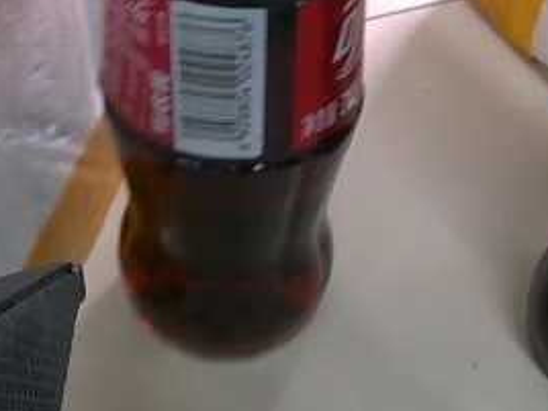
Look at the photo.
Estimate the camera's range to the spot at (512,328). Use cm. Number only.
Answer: 22.8
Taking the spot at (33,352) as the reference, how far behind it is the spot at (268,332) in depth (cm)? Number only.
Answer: 12.3
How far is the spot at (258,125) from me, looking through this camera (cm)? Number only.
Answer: 14.9
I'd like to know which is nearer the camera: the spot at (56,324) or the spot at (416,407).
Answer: spot at (56,324)
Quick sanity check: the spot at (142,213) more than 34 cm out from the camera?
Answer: No.
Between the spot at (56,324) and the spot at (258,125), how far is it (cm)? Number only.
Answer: 6.6
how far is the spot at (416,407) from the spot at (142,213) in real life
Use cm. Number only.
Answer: 8.8
